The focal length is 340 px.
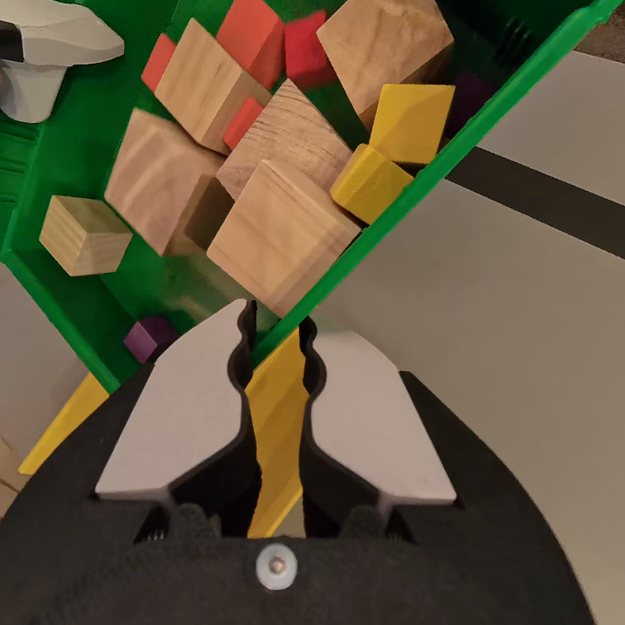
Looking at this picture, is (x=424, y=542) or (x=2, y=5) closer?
(x=424, y=542)

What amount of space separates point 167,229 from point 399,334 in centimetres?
26.0

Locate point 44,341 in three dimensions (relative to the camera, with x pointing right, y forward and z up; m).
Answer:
(-0.374, 0.427, -0.041)

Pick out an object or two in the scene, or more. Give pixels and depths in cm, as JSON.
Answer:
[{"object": "cubes", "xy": [278, 235], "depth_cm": 13.7}, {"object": "grey table mat", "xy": [528, 367], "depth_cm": 34.0}, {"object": "yellow box", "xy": [276, 411], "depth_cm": 36.0}, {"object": "black strip", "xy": [572, 200], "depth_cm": 37.6}]

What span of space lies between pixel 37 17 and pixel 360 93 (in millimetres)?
146

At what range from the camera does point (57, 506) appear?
0.053 meters

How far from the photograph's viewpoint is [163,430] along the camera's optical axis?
7.0 centimetres

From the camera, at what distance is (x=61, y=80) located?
6.74 inches

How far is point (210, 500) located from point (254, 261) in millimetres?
96

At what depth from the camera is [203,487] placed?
0.062 metres

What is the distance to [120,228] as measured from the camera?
21.7 cm

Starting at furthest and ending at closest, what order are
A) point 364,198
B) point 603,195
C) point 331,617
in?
point 603,195
point 364,198
point 331,617

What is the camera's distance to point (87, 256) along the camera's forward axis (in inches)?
8.00

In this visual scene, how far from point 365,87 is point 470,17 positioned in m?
0.056

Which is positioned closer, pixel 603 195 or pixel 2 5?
pixel 2 5

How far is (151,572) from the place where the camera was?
44 mm

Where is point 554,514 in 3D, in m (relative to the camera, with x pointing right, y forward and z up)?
(0.202, 0.305, -0.174)

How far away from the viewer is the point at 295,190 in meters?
0.133
